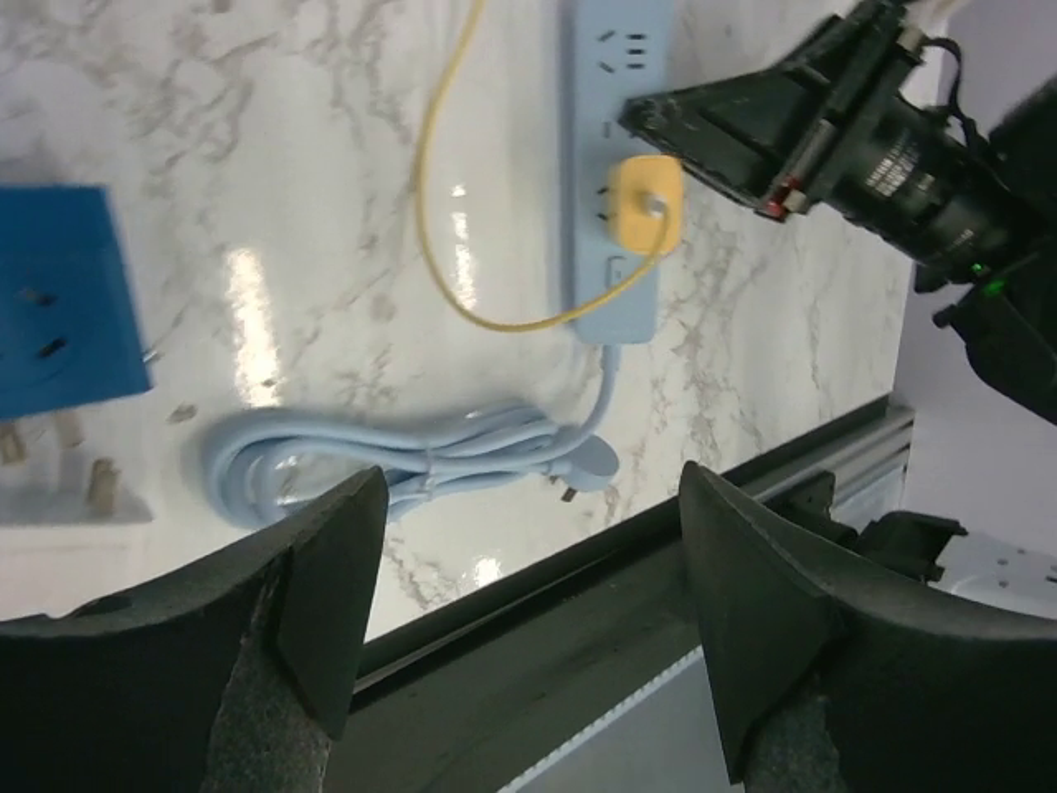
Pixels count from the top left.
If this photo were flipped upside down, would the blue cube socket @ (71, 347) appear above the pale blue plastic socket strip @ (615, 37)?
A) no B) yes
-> B
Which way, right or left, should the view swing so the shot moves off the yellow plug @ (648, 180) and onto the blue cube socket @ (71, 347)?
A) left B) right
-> A
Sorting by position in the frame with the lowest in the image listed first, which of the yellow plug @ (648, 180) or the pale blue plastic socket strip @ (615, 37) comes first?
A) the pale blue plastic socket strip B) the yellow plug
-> B
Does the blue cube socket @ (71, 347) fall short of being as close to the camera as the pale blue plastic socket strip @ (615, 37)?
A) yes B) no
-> B
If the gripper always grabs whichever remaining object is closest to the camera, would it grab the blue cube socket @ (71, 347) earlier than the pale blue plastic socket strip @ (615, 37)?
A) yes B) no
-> A
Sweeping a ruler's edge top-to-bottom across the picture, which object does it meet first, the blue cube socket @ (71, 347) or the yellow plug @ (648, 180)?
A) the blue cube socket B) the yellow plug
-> B
